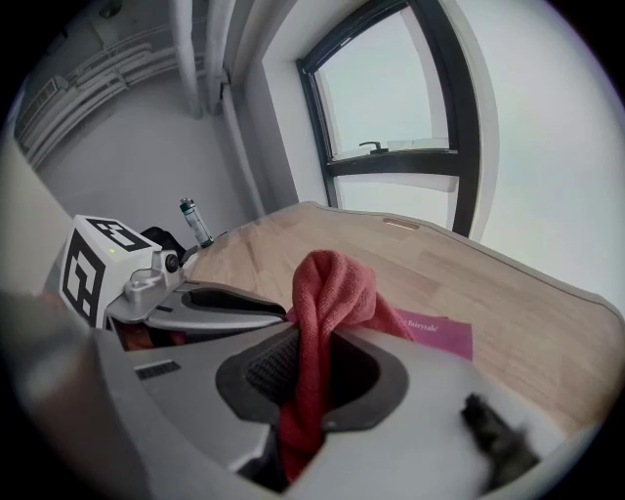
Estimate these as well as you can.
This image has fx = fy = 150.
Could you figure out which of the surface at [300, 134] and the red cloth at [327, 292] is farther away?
surface at [300, 134]
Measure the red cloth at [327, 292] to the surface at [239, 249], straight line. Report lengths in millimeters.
496
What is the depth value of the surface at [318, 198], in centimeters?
113.6
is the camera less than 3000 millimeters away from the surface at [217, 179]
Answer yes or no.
yes
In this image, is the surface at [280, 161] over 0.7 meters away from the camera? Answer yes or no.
yes
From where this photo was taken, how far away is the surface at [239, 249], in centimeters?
50.3
